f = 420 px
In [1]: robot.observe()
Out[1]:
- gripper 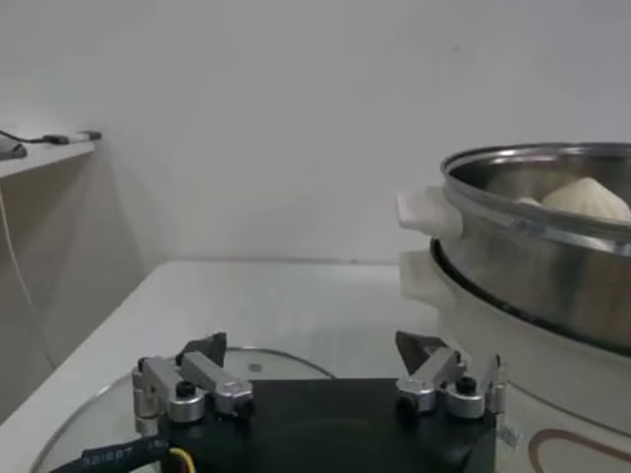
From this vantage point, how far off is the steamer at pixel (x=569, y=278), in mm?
About 244 mm.
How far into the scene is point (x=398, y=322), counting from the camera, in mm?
Around 536 mm.
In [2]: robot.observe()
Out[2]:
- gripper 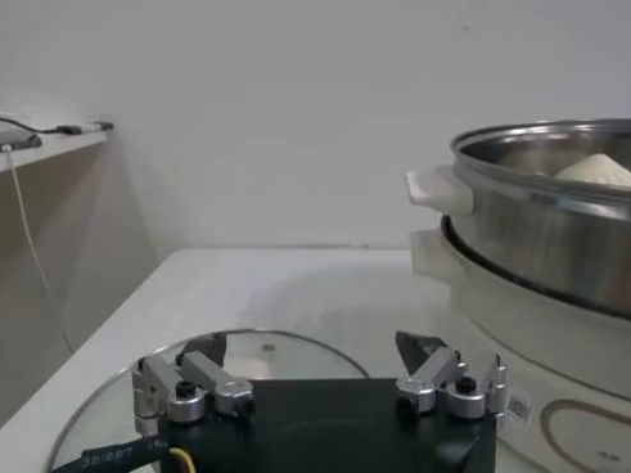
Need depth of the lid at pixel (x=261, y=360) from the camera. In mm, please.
It's about 419 mm away.
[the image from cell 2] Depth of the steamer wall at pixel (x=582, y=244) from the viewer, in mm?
Estimated at 244 mm.
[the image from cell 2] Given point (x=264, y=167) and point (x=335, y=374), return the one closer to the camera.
It looks like point (x=335, y=374) is nearer.
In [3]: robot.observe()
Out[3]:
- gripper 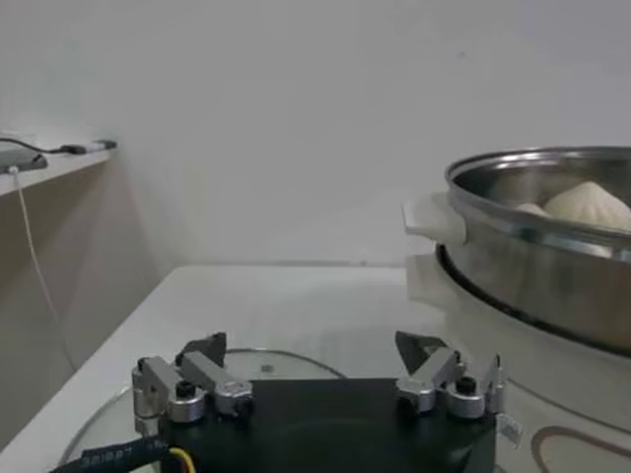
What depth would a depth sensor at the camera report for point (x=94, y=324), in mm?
The camera is 821 mm from point (x=94, y=324).
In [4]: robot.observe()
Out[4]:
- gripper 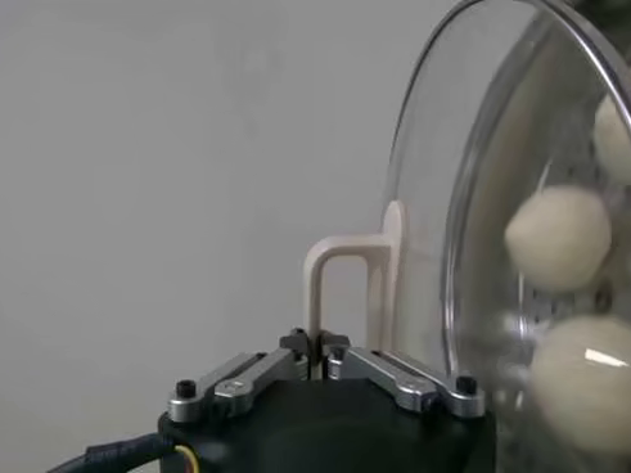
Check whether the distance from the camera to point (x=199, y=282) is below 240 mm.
no
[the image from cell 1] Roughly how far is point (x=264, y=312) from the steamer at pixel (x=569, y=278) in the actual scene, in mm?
Somewhere around 387 mm.
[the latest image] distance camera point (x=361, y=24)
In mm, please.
515 mm or so.
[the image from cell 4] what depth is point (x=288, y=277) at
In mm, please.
About 568 mm.
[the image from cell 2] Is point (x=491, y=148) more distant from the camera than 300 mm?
yes
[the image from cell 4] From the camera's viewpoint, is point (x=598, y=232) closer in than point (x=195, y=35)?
yes
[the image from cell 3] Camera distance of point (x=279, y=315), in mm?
I'd say 574 mm.
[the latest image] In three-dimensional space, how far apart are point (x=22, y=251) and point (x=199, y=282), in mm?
I'd say 244 mm.
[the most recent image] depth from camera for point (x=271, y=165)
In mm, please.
The camera is 541 mm from point (x=271, y=165).
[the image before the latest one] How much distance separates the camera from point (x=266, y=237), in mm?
720 mm.
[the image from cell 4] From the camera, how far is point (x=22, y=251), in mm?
545 mm.
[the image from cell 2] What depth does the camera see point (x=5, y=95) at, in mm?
I'd say 682 mm.
